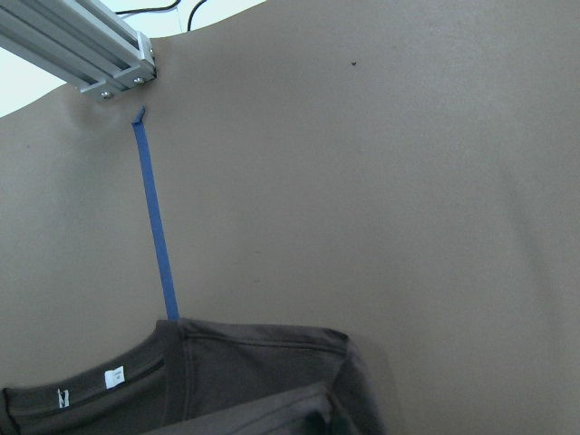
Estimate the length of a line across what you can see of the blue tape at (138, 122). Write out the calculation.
Real span ≈ 17.5 cm
Edges: (137, 112), (172, 319)
Apparent span = √((172 − 137)² + (319 − 112)²) = 210 px
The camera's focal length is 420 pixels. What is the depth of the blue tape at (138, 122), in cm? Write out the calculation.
Depth = focal length × real span / apparent span = 420 × 17.5 / 210 = 35.0 cm
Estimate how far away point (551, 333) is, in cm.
25.4
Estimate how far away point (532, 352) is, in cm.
25.5
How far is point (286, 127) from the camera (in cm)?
31.9
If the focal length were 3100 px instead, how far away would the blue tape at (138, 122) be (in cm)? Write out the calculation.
Depth = focal length × real span / apparent span = 3100 × 17.5 / 210 = 258.3 cm
